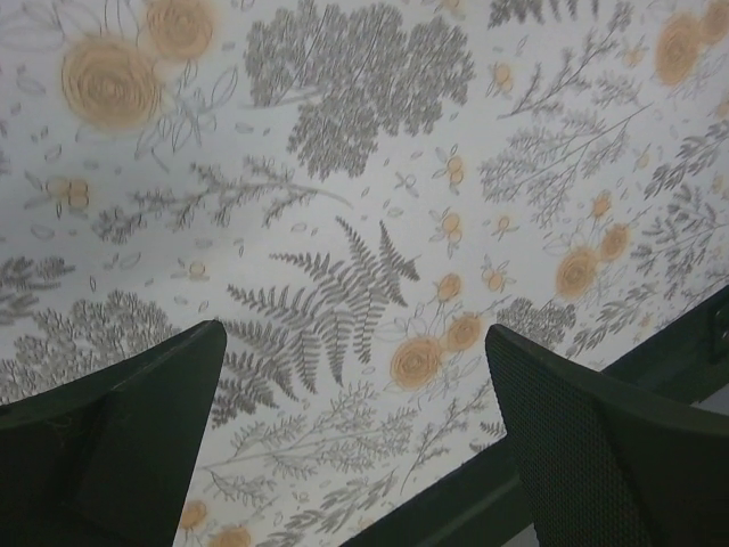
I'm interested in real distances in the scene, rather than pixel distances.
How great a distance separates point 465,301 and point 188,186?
0.633 ft

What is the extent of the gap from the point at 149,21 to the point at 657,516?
0.787 ft

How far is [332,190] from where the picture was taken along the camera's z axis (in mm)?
250

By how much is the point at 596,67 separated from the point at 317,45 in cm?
19.3

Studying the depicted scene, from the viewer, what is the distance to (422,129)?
26.0 centimetres

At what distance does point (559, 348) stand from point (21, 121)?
377mm

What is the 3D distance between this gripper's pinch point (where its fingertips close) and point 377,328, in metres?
0.142

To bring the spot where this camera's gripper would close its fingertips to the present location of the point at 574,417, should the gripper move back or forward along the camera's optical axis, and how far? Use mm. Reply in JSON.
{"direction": "back", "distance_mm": 61}

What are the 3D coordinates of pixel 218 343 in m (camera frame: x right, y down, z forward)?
(-0.046, 0.022, 0.150)

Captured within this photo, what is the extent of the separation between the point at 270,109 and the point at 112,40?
0.241 ft

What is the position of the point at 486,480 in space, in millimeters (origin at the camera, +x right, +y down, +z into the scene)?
(113, 174, 380)

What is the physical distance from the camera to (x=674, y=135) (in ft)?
1.115

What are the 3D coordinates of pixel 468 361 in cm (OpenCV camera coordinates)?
(8.3, 6.2, 32.9)

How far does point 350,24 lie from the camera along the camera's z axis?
22.7 centimetres

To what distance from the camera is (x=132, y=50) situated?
0.196m

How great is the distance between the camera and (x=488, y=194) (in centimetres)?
29.1

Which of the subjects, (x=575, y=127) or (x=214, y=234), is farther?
(x=575, y=127)

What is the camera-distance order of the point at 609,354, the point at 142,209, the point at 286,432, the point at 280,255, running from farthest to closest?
the point at 609,354 > the point at 286,432 > the point at 280,255 > the point at 142,209

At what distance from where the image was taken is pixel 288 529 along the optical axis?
0.313 metres

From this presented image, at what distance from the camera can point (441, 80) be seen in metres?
0.255

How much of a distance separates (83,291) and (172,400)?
14.1cm

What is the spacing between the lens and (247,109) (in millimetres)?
221

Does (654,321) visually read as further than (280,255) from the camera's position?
Yes

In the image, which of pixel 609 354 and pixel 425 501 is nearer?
pixel 425 501

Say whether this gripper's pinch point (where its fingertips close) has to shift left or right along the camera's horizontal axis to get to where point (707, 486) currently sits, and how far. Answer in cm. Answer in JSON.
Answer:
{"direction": "right", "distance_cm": 4.6}

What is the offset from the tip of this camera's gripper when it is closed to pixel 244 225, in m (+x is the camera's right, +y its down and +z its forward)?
(-0.058, -0.046, 0.089)

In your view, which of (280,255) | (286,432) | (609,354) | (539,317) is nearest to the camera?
(280,255)
